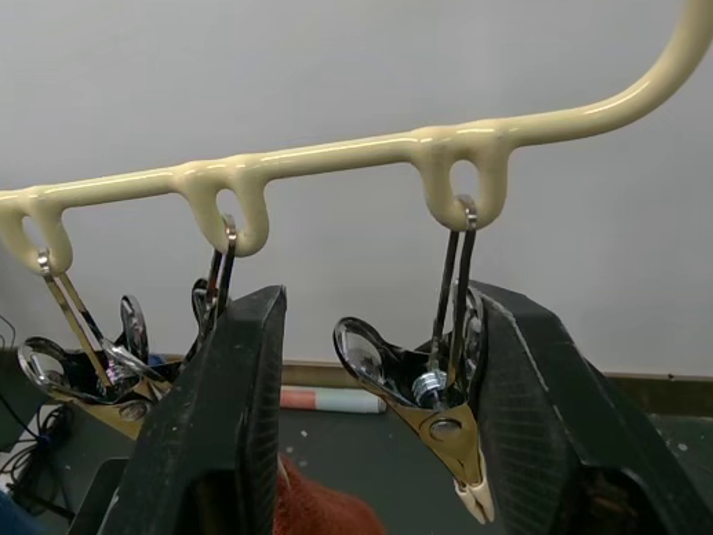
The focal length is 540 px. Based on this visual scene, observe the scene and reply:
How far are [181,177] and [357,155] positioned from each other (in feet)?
0.130

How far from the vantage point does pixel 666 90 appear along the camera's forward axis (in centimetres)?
9.5

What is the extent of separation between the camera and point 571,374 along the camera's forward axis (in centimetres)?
7.2

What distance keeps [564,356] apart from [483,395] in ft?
0.072

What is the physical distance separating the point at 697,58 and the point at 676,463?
6.6 centimetres

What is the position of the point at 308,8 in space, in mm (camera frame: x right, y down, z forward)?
(-61, -328, 664)

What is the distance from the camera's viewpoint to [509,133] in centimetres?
10.3

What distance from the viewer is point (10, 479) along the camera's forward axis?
1013 mm

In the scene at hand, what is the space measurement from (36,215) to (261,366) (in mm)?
82

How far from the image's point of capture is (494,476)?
0.287 feet

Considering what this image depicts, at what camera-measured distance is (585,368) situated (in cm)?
7.3

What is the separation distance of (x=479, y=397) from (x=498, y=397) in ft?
0.033

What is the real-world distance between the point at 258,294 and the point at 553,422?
4.9 cm

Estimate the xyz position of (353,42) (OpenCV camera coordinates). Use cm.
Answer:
(-0.3, -29.0, 68.0)

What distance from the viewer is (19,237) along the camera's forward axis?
0.411ft

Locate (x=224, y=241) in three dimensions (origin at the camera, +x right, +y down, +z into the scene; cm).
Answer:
(-3.2, -0.6, 12.9)

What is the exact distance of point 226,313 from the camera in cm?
8.2

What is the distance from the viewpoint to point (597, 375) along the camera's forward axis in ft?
0.238
